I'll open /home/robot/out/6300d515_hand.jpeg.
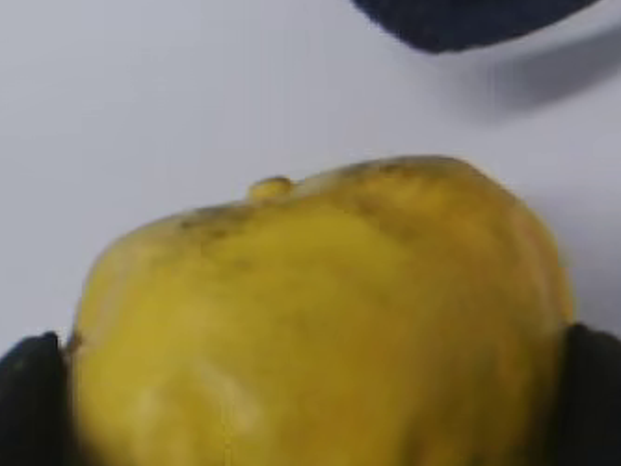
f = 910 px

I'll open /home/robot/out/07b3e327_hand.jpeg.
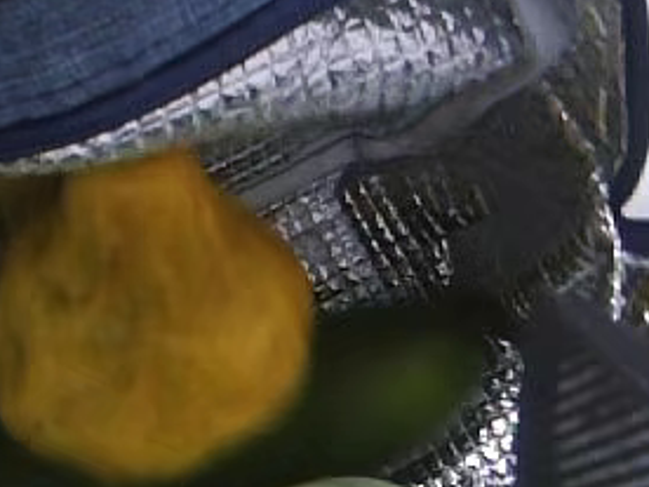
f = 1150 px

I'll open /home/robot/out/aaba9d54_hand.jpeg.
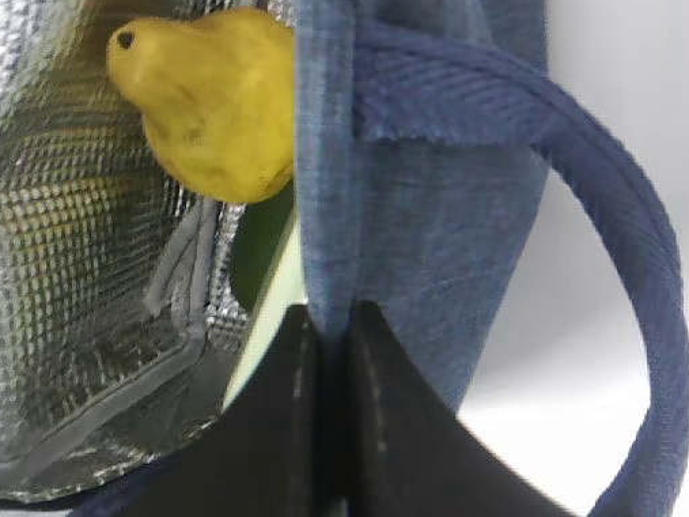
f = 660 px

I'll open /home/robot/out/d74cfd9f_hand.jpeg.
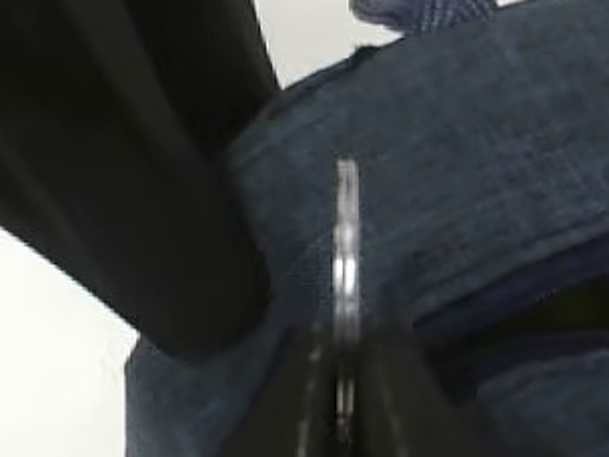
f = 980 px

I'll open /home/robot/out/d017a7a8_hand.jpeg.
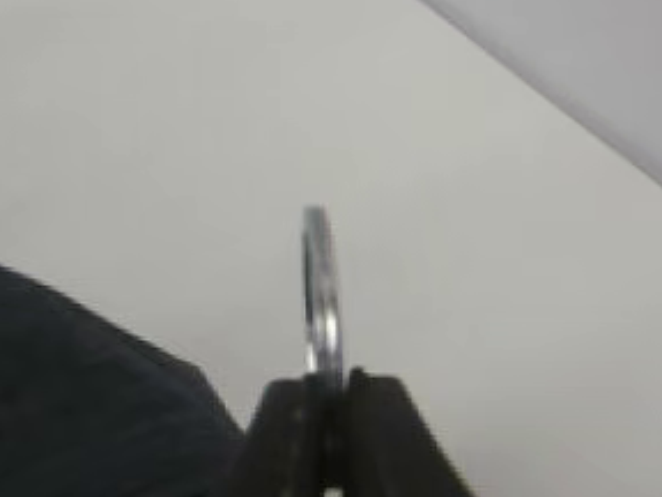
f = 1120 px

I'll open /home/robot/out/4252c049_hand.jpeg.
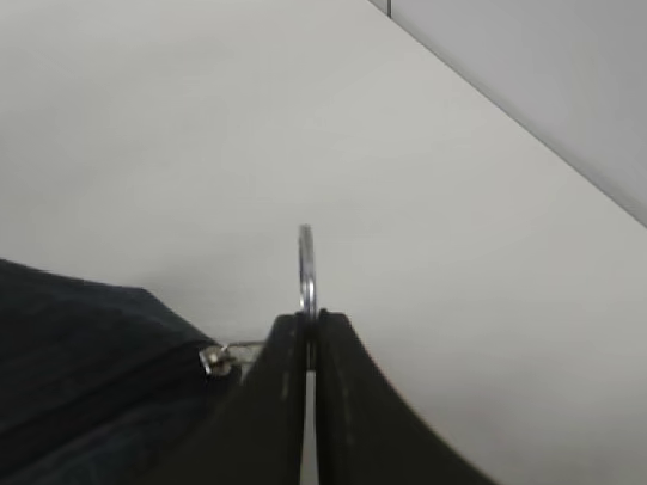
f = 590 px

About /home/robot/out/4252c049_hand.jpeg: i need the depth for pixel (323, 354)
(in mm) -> Depth: 98 millimeters.
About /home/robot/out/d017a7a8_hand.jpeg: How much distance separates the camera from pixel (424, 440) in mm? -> About 101 millimeters.
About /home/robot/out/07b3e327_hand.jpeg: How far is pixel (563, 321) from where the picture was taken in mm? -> The depth is 114 millimeters.
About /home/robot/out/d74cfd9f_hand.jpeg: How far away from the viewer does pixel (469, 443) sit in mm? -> Somewhere near 89 millimeters.
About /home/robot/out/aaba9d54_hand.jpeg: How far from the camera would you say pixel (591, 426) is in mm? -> Estimated at 237 millimeters.
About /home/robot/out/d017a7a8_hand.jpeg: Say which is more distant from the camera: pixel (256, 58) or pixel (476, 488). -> Pixel (256, 58) is further.
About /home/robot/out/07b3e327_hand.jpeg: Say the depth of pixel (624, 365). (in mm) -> It's roughly 105 millimeters from the lens.
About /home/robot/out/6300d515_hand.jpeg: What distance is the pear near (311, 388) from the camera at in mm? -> 92 millimeters from the camera.
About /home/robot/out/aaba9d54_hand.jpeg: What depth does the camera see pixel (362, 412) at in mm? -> Roughly 86 millimeters.
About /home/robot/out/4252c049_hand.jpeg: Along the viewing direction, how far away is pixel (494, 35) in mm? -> The camera is 340 millimeters from pixel (494, 35).
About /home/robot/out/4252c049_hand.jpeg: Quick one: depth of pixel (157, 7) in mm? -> Looks like 454 millimeters.
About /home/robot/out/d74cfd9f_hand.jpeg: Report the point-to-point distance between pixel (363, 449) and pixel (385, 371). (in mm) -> Looks like 10 millimeters.
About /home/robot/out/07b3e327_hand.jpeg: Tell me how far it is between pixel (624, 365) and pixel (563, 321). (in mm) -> Approximately 10 millimeters.
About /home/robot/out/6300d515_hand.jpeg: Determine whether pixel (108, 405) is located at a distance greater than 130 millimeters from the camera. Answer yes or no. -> No
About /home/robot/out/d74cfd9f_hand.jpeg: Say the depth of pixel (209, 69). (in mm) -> Estimated at 168 millimeters.
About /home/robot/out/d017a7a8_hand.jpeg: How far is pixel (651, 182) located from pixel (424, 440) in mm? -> I'd say 320 millimeters.
